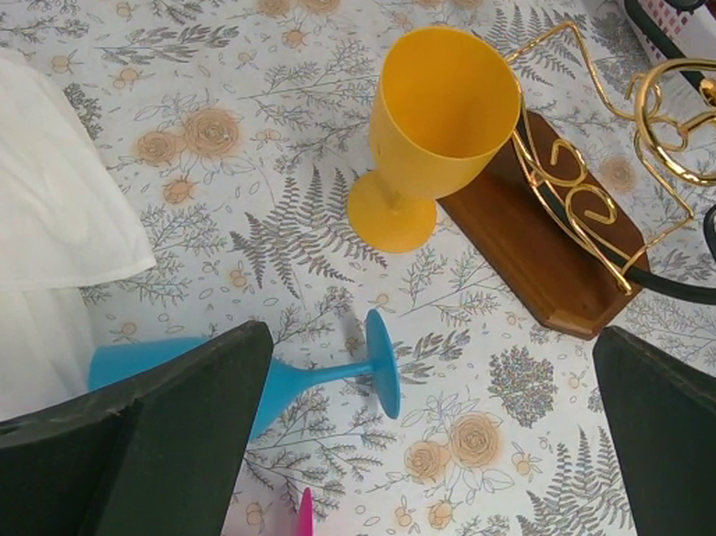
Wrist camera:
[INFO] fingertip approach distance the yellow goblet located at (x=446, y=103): 0.217 m
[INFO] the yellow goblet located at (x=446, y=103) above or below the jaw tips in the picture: above
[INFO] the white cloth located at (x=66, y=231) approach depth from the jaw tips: 0.165 m
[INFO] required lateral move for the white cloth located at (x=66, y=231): left
